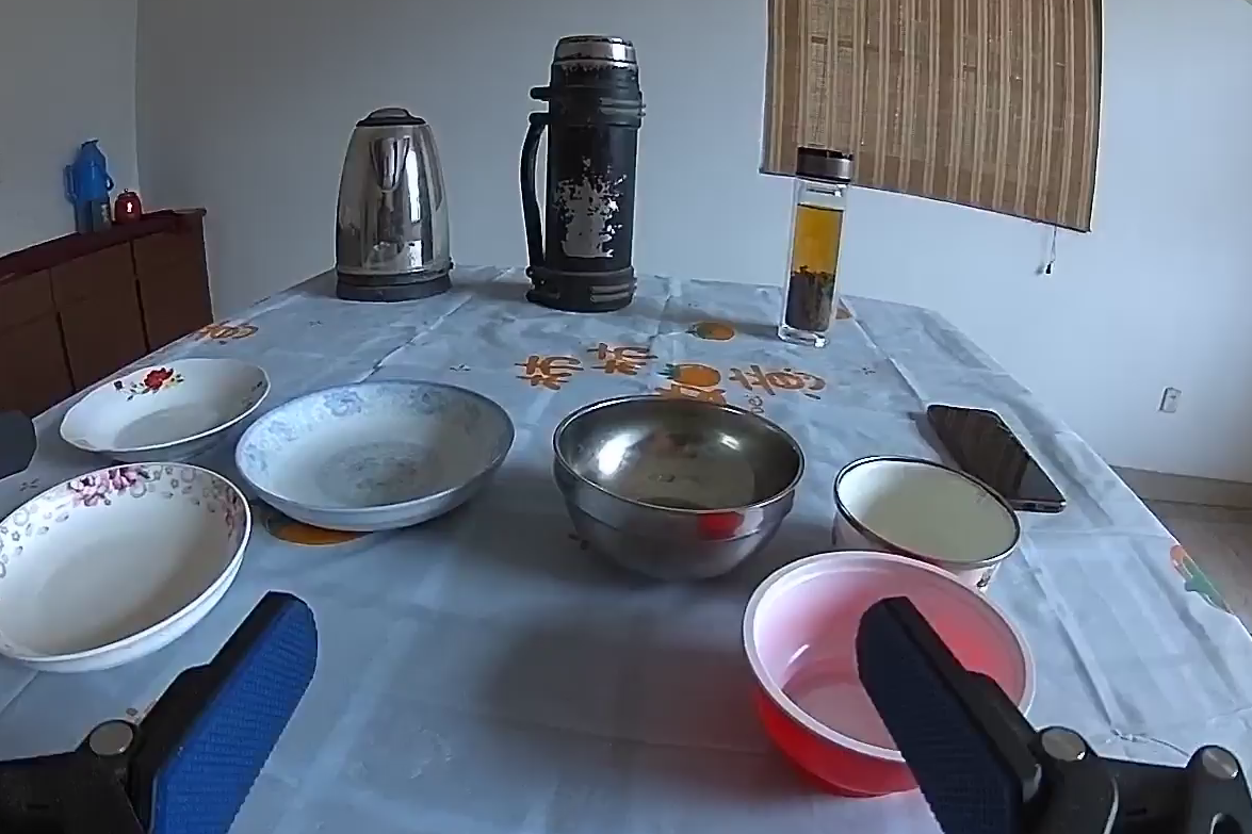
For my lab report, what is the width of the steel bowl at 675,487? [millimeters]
116 mm.

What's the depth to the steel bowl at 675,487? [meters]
0.347 m.

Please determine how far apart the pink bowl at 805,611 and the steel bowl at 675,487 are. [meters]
0.112 m.

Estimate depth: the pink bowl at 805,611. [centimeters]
25.3 cm.

